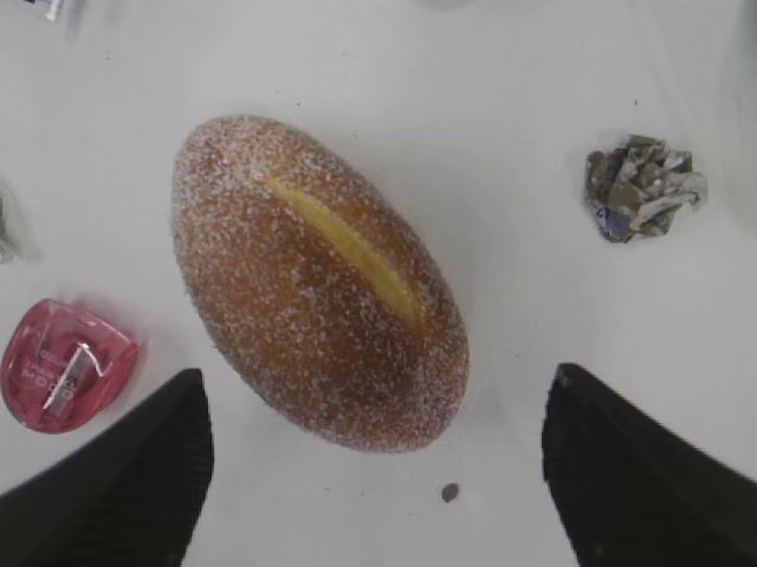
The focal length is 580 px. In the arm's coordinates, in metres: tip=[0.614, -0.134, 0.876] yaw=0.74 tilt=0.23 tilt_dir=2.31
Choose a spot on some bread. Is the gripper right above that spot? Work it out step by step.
Bread: pixel (317, 281)
Where the gripper would land: (373, 344)
Gap right in the picture ≈ -0.013 m
Gap up in the picture ≈ 0.016 m
Picture right, in the arm's axes = (cos(yaw), sin(yaw)) = (cos(0.74), sin(0.74)) = (0.738, 0.674)
Picture up, in the arm's axes = (-sin(yaw), cos(yaw)) = (-0.674, 0.738)
Move = gap right · picture right + gap up · picture up = -0.013 · (0.738, 0.674) + 0.016 · (-0.674, 0.738) = (-0.020, 0.003) m
New position = tip + move = (0.614, -0.134) + (-0.020, 0.003) = (0.594, -0.131) m
Length of the move = √((-0.020)² + 0.003²) = 0.02022 m
Lined up (within 0.02 m)? 0.02022 ≥ 0.02, so no
